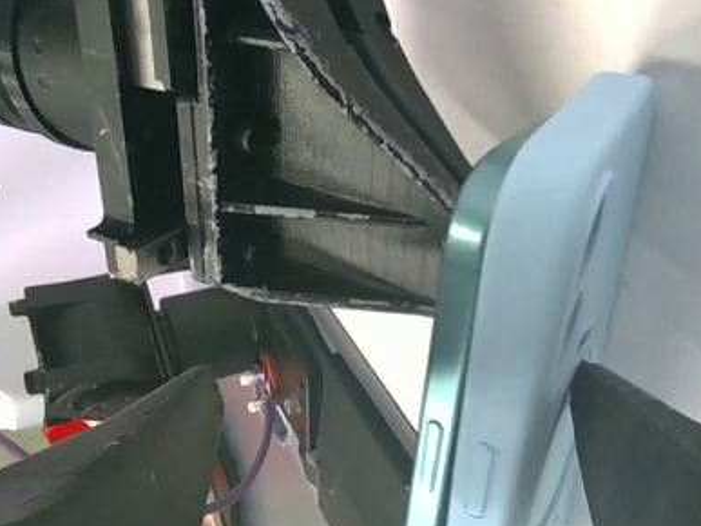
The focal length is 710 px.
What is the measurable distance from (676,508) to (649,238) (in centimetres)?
8.4

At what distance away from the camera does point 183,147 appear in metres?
0.172

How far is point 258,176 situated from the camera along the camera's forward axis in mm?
179

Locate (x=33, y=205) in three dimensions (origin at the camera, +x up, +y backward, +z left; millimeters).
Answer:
(55, -721, 311)

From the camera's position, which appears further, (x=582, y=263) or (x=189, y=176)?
(x=189, y=176)

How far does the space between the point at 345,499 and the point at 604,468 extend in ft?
1.009

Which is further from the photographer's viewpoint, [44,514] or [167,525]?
[167,525]

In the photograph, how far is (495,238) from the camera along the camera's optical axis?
110 millimetres

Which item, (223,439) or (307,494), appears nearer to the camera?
(307,494)

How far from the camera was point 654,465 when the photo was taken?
0.319 feet

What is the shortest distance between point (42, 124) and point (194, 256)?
5.6cm

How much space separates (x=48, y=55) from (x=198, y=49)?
48mm

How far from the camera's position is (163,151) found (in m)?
0.176

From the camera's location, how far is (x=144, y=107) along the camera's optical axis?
168mm

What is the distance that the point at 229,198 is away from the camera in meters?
0.174

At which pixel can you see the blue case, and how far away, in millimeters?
(546,323), 110 millimeters

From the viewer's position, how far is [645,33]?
0.492 feet

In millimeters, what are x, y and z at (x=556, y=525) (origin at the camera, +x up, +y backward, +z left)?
(-68, -177, -54)
